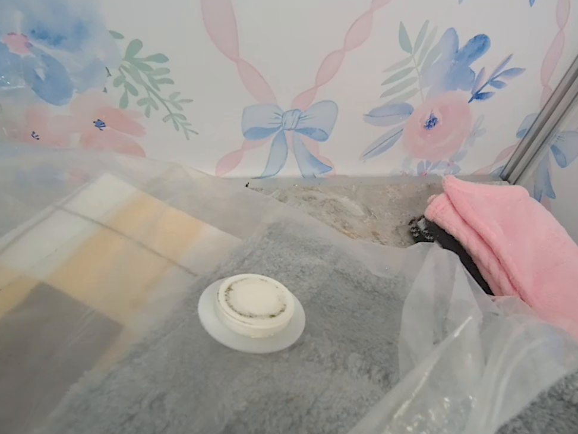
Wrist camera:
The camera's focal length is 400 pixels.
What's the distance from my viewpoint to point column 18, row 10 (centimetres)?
The camera is 42 cm from point column 18, row 10.
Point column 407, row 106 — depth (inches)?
About 25 in from the camera.
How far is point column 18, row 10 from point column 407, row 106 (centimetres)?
About 49 cm apart.
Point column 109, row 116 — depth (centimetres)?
The depth is 50 cm.
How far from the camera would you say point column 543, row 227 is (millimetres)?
It's about 546 mm away.
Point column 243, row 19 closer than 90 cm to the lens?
yes
